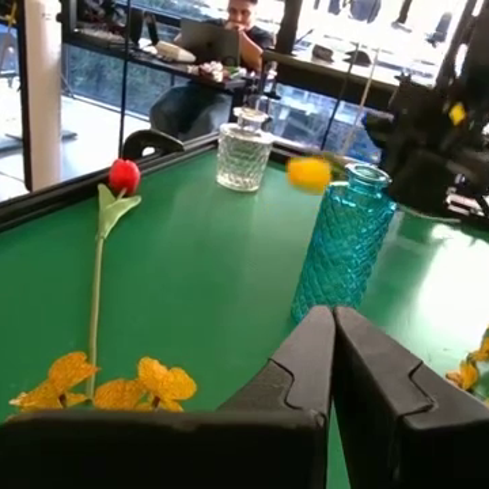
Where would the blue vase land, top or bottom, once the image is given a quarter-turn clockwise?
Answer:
Bottom.
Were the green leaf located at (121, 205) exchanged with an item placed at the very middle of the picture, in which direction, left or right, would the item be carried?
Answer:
Left.
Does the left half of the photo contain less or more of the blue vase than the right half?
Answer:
Less.
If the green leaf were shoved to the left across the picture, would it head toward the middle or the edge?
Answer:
The edge.
